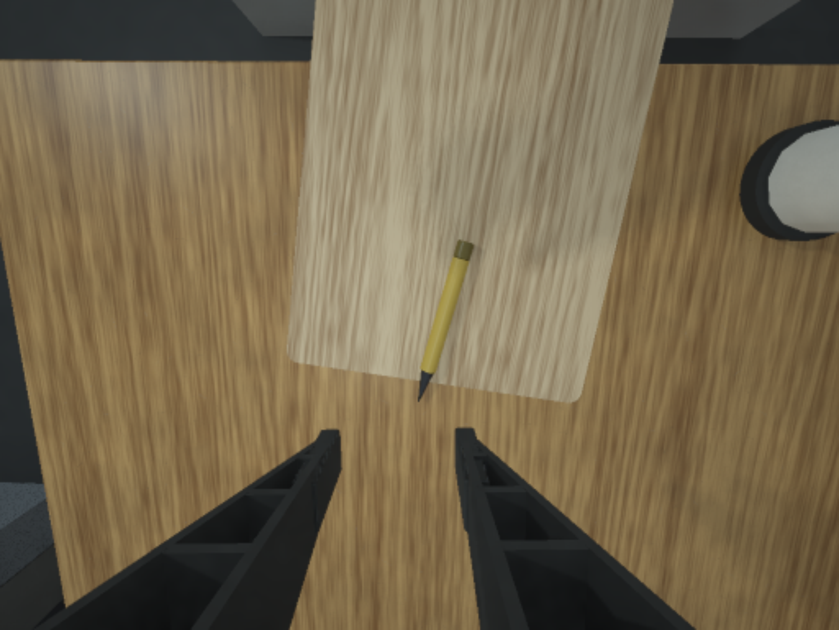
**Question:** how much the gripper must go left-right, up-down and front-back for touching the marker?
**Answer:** You'd move 1.1 inches right, 0.7 inches up and 8.2 inches forward.

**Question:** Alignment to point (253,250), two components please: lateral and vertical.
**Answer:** 5.5 inches left and 2.7 inches up, then it's aligned.

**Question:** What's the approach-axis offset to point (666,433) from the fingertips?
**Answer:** 8.7 inches.

